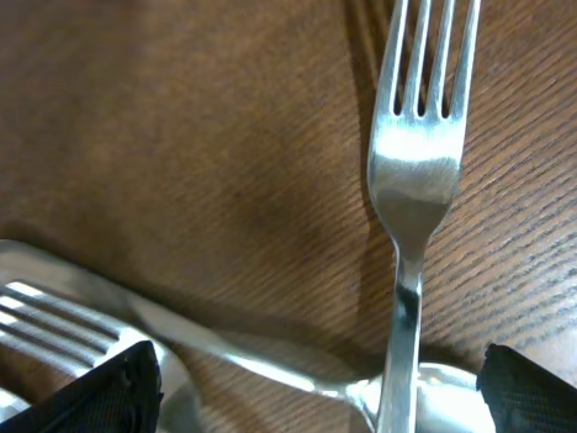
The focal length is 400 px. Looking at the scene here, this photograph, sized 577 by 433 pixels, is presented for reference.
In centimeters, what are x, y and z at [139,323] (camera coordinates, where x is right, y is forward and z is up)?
(-4.8, 13.5, -3.5)

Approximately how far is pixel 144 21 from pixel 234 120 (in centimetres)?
4.2

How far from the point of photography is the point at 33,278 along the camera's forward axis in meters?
0.139

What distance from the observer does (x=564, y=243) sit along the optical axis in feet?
0.368

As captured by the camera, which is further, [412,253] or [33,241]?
[33,241]

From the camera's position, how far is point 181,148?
5.03 inches

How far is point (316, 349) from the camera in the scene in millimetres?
127

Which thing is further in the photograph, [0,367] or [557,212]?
[0,367]

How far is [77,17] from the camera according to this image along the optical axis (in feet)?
0.427

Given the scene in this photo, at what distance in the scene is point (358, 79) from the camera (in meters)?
0.117

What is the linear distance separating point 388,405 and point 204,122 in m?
0.101

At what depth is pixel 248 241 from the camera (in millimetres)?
127

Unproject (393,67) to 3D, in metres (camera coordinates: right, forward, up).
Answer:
(0.030, 0.113, 0.043)

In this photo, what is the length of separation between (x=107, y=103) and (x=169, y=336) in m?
0.077

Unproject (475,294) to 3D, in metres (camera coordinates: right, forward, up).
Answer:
(0.057, 0.118, -0.024)

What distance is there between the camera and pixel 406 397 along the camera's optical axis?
112 millimetres

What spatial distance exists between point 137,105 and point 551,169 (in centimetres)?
12.7

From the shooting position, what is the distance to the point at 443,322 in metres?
0.120

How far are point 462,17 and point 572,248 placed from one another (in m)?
0.075
